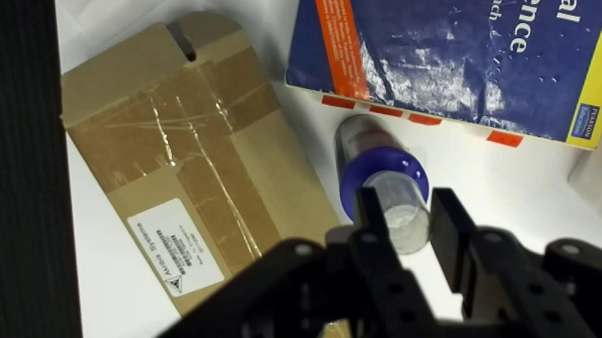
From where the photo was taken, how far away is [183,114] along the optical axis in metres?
0.321

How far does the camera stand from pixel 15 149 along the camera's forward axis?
1165 millimetres

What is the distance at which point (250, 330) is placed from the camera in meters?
0.095

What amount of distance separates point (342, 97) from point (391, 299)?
0.861ft

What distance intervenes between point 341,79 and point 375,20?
4.8 cm

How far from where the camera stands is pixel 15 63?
1110mm

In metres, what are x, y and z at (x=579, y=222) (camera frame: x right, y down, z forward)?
(0.248, 0.048, 0.397)

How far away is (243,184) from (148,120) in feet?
0.263

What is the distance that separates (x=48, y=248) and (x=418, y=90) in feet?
3.929

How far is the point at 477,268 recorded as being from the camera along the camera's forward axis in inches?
4.58

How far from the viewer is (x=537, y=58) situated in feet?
1.079

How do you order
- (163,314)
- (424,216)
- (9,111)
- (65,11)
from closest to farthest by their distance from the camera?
(424,216) < (65,11) < (163,314) < (9,111)

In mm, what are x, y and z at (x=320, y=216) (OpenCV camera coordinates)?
(15, 36, 339)

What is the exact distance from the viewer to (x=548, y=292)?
3.71 inches

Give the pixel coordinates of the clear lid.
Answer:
(409, 234)

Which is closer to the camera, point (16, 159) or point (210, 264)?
point (210, 264)

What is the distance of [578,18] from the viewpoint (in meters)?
0.322

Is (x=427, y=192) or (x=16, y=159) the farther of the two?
(x=16, y=159)
